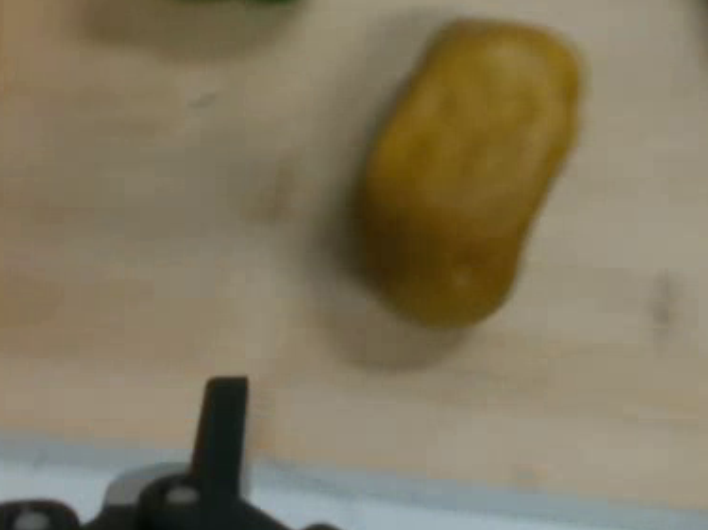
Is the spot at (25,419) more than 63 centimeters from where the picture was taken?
No
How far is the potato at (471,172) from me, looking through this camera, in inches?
12.6 inches
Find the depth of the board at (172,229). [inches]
13.9 inches
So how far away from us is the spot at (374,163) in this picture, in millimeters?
329 millimeters
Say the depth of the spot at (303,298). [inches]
13.9 inches
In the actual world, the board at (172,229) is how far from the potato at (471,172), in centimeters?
9.6 centimeters
